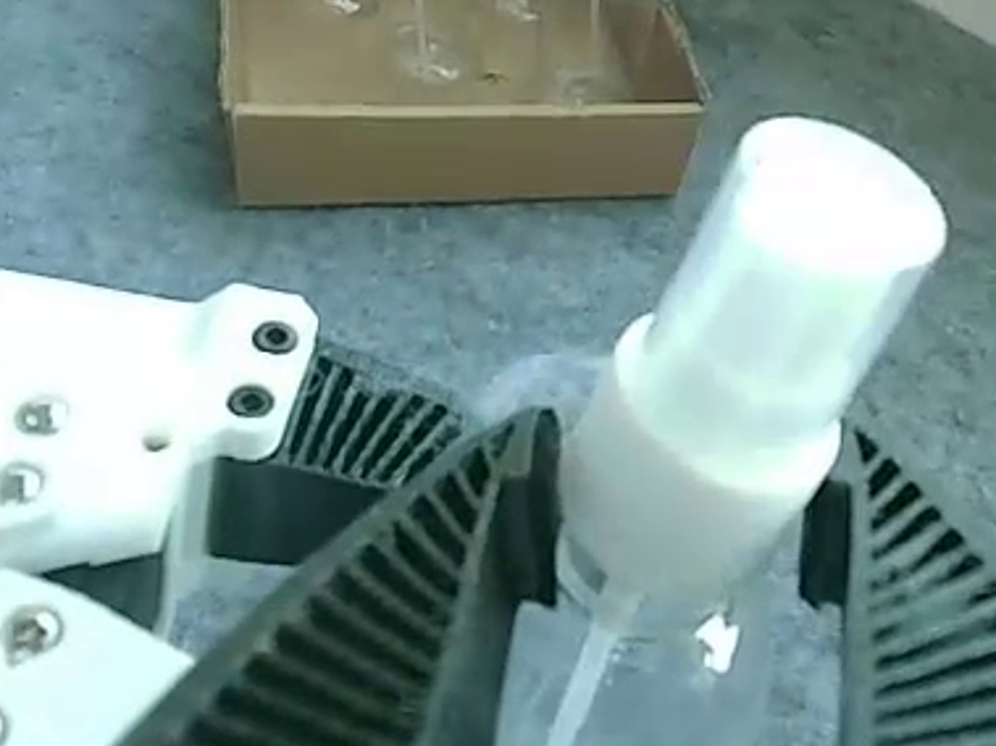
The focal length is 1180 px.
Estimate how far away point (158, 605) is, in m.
0.131
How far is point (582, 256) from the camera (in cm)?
39.1
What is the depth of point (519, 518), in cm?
11.0
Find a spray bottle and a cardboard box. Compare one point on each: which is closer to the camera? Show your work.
Spray bottle: pixel (702, 445), depth ~ 10.4 cm
Cardboard box: pixel (335, 124), depth ~ 35.7 cm
Comparison: 10.4 < 35.7
Closer to the camera: spray bottle
